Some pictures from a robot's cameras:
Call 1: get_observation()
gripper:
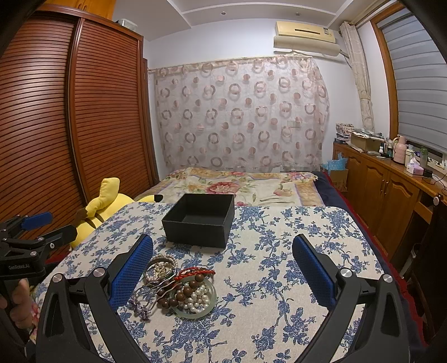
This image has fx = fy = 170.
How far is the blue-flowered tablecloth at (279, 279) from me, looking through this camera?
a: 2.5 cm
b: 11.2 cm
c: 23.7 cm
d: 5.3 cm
c
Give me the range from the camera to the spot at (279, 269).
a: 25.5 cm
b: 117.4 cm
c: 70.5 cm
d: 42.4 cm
a
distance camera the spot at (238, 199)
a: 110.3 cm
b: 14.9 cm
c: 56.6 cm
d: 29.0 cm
a
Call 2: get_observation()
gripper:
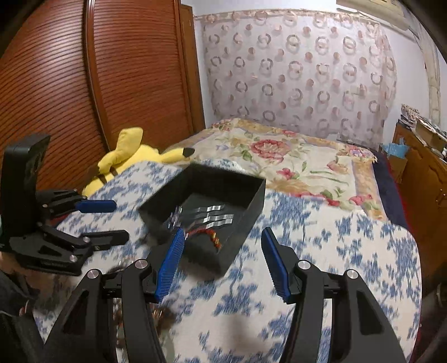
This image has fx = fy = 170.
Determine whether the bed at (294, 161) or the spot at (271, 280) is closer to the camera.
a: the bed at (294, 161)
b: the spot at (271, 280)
b
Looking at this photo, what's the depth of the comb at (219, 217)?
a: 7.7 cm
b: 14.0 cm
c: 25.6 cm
c
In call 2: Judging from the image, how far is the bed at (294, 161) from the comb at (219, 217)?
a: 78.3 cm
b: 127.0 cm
a
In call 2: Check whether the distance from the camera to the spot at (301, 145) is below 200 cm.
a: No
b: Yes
b
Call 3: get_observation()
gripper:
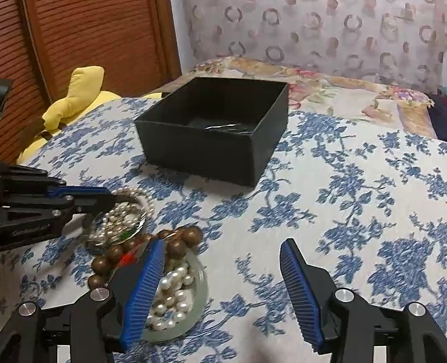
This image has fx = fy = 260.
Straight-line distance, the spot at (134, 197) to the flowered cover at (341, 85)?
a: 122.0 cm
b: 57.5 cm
a
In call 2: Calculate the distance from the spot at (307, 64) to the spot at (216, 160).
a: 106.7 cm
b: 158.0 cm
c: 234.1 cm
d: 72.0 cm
b
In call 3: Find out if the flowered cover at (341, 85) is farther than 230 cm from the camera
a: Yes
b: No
b
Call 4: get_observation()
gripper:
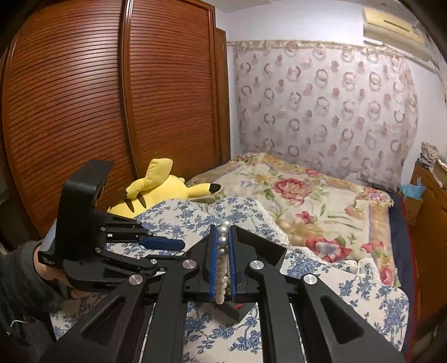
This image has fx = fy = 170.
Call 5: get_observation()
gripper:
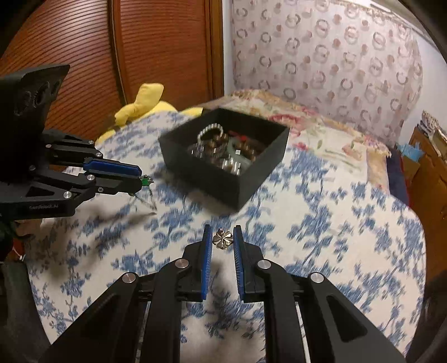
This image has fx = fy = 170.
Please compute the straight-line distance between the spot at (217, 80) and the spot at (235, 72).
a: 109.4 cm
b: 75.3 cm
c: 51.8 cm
b
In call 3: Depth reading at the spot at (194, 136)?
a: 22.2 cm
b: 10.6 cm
a
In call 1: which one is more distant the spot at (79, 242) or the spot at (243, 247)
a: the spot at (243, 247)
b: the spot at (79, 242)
b
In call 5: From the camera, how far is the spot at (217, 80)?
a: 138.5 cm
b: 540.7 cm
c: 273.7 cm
a
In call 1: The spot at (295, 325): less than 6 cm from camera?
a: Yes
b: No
b
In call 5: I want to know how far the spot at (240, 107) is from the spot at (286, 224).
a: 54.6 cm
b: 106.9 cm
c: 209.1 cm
b
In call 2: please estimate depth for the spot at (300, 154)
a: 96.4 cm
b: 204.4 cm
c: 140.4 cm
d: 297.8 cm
a
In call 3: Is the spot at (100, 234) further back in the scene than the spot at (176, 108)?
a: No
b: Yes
a
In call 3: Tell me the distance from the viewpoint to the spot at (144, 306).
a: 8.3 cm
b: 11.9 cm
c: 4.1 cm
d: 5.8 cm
a
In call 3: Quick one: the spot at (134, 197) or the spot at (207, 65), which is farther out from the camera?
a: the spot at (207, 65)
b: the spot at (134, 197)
a
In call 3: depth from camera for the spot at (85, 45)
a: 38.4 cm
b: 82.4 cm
b
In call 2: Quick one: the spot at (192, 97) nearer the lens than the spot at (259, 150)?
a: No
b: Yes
a
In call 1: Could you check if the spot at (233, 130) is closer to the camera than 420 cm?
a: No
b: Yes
b
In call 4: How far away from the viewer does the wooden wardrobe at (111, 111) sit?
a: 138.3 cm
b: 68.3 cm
b
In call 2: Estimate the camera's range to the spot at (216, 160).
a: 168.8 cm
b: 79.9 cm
b
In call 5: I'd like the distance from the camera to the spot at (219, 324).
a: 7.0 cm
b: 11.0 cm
b
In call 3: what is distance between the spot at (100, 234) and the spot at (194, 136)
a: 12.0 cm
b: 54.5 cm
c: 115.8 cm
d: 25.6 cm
a
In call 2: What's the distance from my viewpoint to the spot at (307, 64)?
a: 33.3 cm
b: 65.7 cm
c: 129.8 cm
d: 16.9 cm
c
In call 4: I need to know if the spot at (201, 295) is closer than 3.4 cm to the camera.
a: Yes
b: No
b
